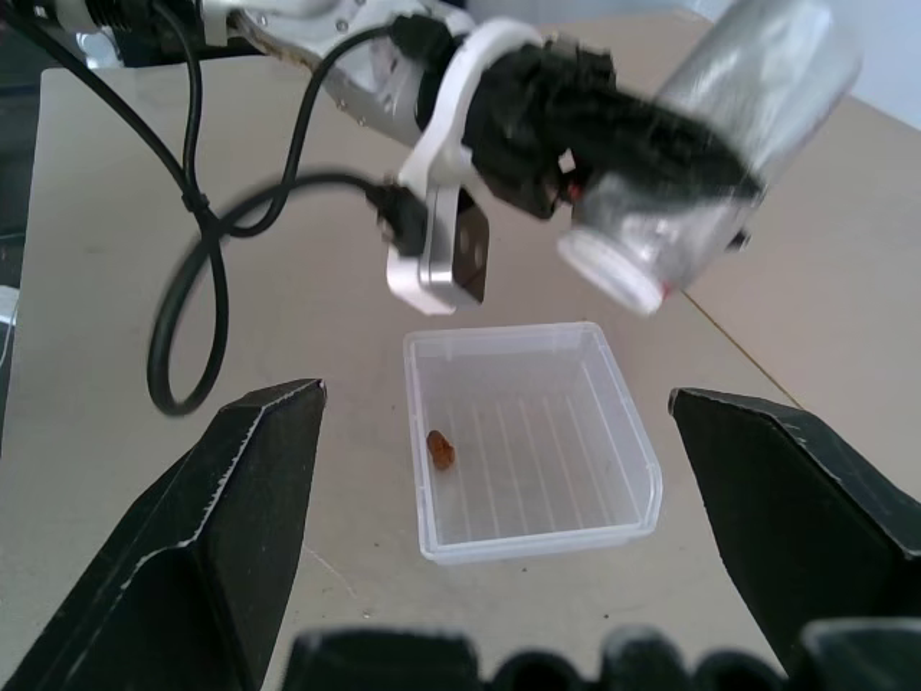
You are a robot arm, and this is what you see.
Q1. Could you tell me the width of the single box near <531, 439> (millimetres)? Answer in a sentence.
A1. Side to side, the width of the single box near <531, 439> is about 107 millimetres.

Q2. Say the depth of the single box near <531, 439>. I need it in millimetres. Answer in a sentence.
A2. Along the camera's viewing axis, the single box near <531, 439> is 290 millimetres out.

